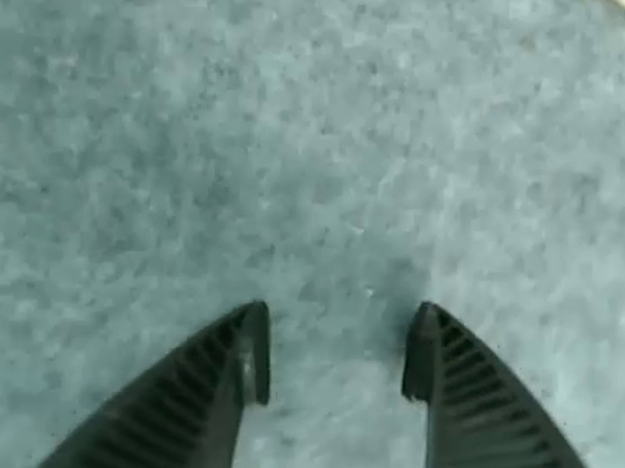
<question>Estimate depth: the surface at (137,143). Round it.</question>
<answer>That's 13 cm.</answer>
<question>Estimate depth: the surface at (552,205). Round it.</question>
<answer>That's 14 cm.</answer>
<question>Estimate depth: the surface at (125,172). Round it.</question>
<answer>That's 13 cm.</answer>
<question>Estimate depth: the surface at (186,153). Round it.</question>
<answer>That's 13 cm.</answer>
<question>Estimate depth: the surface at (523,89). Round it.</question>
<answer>That's 14 cm.</answer>
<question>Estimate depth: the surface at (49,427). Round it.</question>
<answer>That's 13 cm.</answer>
